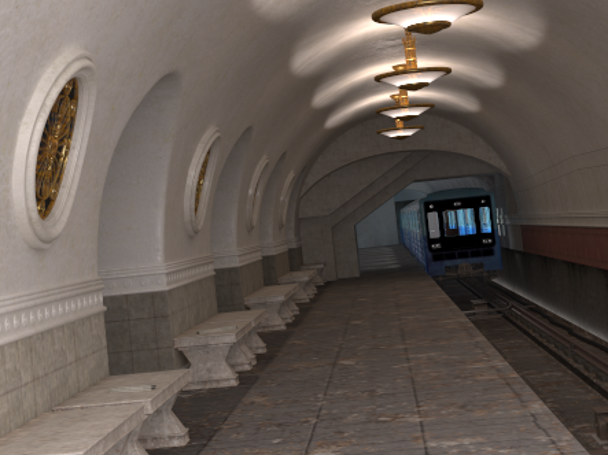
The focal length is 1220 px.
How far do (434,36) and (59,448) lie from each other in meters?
12.5

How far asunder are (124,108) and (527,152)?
1711 centimetres

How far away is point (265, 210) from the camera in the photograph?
77.5ft

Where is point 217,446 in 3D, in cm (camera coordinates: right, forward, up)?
(-60, 850, -150)

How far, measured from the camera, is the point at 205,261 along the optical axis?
561 inches

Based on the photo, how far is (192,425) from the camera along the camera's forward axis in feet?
31.3

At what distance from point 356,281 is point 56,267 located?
73.3 feet

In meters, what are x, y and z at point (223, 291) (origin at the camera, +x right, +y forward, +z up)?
(-1.17, 17.69, -0.92)

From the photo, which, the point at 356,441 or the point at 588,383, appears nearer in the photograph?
the point at 356,441

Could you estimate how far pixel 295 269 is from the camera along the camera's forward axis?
97.3 ft

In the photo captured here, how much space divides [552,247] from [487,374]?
15131 millimetres

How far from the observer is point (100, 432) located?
626cm

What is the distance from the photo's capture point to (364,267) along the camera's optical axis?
38277 millimetres

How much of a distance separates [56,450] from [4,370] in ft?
3.03

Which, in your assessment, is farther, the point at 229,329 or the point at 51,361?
the point at 229,329

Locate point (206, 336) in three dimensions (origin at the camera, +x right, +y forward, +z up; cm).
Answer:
(-93, 1172, -104)

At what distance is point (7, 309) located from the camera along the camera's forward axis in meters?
6.67

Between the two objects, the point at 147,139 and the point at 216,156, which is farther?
the point at 216,156

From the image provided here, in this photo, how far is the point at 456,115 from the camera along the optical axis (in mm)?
28269

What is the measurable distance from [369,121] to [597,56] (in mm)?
15869

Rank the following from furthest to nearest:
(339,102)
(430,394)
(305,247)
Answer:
(305,247) → (339,102) → (430,394)

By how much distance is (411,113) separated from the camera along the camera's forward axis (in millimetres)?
20254

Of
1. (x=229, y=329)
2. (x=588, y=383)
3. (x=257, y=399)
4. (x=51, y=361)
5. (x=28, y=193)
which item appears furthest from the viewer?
(x=588, y=383)
